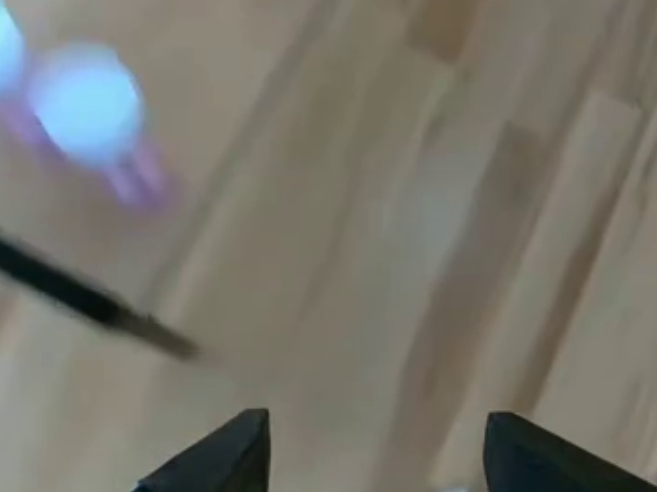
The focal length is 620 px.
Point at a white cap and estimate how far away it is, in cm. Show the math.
Pixel: (88, 101)
Opposite edges: (48, 132), (128, 72)
Apparent size = sqrt((128 - 48)**2 + (132 - 72)**2) = 100 px
Physical size ~ 2.6 cm
Depth = focal length * physical size / apparent size = 620 * 2.6 / 100 = 16.1 cm
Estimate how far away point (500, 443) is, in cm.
9.9
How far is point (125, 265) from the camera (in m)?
0.368
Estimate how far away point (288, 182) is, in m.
0.380
